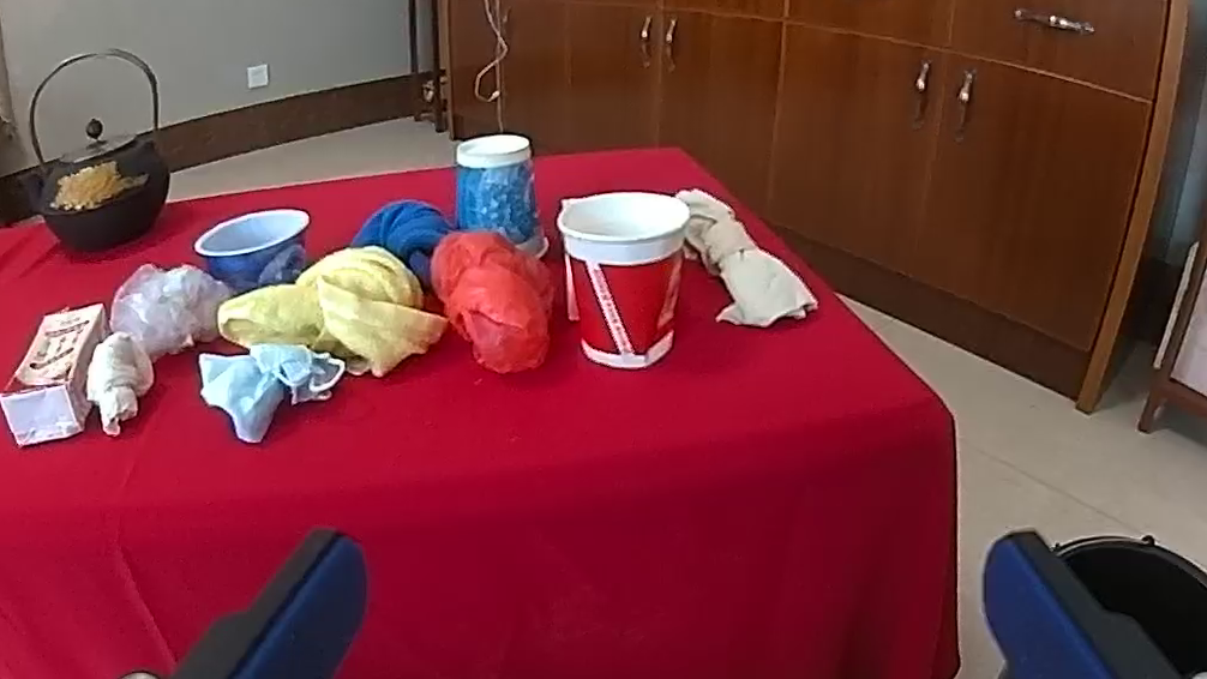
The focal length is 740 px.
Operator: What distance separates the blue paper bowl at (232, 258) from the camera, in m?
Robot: About 0.421 m.
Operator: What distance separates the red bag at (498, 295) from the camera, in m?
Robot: About 0.380 m.
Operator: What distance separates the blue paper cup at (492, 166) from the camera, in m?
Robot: About 0.484 m.
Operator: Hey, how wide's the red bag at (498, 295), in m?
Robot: It's about 0.062 m across.
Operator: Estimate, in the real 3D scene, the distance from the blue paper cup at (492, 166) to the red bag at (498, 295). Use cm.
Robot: Straight line: 14.3 cm.
